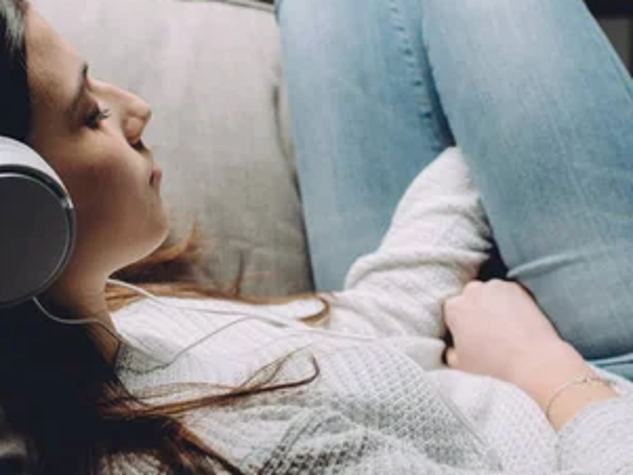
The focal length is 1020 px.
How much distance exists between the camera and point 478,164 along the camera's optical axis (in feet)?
3.07

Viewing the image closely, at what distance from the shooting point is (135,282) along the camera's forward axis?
92 centimetres

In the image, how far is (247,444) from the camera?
0.53 m

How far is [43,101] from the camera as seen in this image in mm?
637

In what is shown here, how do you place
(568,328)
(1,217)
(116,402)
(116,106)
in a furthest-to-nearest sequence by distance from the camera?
1. (568,328)
2. (116,106)
3. (116,402)
4. (1,217)

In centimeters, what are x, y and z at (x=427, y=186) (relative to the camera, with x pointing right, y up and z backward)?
(11, 5, -97)

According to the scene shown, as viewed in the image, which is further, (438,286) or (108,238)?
(438,286)

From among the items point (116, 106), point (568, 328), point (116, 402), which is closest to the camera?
point (116, 402)

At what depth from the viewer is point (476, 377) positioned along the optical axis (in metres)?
0.86

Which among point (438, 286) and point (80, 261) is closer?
point (80, 261)

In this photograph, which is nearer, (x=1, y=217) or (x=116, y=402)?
(x=1, y=217)

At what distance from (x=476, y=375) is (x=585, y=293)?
117mm

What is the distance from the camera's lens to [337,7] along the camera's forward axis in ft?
3.39

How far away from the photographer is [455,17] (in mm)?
961

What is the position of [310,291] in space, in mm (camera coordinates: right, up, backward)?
(-6, -54, -1027)

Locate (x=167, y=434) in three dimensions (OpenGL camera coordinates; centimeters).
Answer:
(-8, -10, -54)

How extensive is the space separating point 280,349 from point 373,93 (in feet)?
1.22

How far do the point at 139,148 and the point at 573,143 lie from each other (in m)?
0.37

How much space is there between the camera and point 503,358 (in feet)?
2.81

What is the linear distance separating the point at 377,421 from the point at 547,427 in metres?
0.21

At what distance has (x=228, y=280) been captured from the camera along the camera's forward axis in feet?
3.14

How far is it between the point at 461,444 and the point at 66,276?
0.94 feet

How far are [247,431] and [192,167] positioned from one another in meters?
0.45
